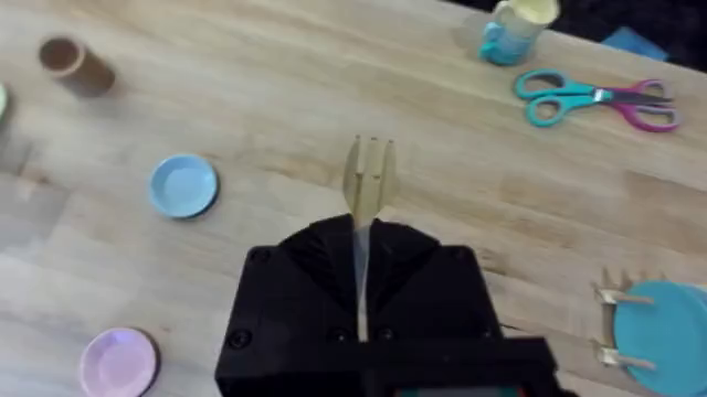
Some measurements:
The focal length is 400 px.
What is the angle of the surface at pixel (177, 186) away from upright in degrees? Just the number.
89
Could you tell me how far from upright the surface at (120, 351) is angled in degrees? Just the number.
89
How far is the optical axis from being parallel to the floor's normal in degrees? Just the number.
13
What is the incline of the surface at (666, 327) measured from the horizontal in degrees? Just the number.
70
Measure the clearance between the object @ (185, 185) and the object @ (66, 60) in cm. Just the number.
11.9
